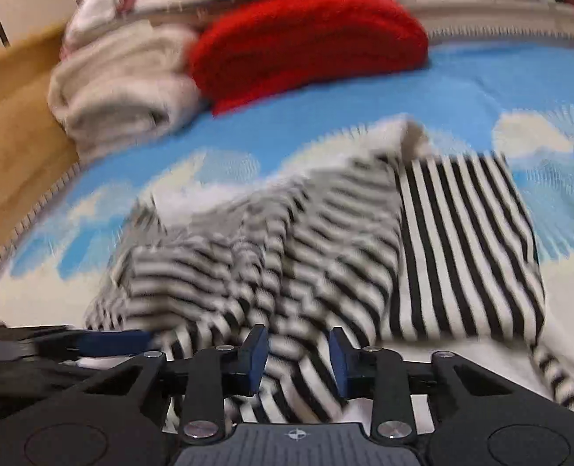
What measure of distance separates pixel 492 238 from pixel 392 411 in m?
0.24

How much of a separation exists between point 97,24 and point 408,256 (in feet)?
3.56

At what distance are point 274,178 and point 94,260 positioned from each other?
0.32 meters

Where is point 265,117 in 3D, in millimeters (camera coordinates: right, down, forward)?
(-49, -257, 700)

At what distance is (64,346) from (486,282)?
0.28 metres

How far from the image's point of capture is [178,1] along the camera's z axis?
0.72 metres

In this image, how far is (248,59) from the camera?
28.33 inches

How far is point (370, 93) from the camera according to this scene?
0.63 metres

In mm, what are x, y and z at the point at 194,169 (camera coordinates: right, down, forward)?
(-173, -121, 597)

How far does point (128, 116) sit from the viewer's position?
2.854 ft

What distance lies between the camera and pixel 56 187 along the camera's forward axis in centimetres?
97.8

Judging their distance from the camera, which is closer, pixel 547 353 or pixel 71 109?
pixel 547 353

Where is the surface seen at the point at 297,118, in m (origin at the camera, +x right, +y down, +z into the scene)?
(0.021, -0.227, 0.630)

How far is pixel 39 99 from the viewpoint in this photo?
2.925 ft

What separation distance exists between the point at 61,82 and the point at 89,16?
268mm

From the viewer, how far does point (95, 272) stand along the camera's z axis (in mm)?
447

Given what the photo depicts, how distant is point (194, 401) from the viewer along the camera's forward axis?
65 mm

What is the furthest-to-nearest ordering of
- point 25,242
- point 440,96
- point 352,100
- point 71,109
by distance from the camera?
1. point 71,109
2. point 25,242
3. point 352,100
4. point 440,96

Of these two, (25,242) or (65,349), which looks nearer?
(65,349)

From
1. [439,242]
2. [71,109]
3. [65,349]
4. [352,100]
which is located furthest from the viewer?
[71,109]

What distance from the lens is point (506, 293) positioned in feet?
0.63

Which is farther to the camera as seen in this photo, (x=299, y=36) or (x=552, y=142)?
(x=299, y=36)

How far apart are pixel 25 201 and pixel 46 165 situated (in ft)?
0.52
